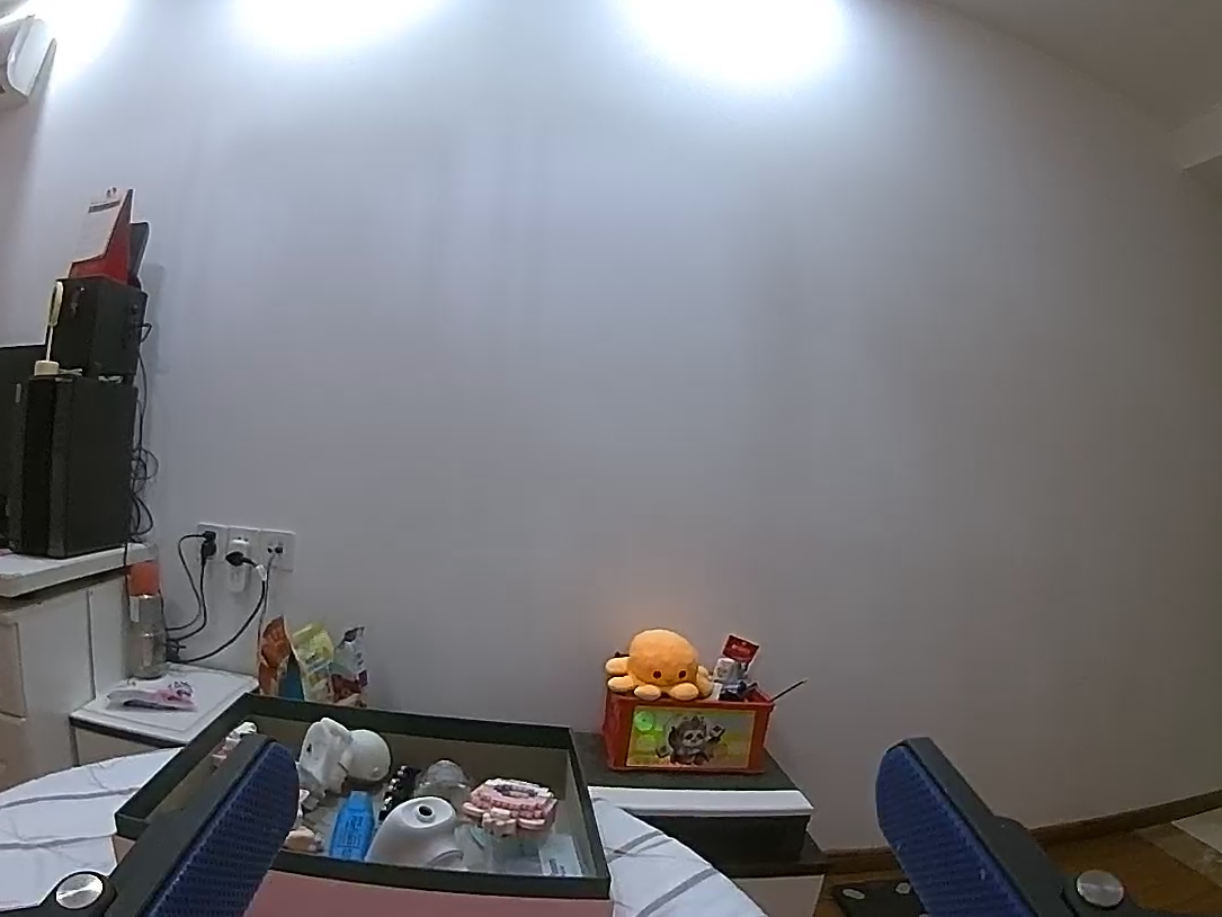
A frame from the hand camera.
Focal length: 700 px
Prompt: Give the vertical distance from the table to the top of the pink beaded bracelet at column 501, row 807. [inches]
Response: Measured up from the table, the highest point of the pink beaded bracelet at column 501, row 807 is at 2.3 inches.

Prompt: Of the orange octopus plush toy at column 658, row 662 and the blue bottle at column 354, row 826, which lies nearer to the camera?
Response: Of the orange octopus plush toy at column 658, row 662 and the blue bottle at column 354, row 826, the one in front from the camera's view is the blue bottle.

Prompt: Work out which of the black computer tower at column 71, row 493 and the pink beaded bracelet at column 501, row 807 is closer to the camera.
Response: Checking the black computer tower at column 71, row 493 against the pink beaded bracelet at column 501, row 807, the one with less depth is the pink beaded bracelet.

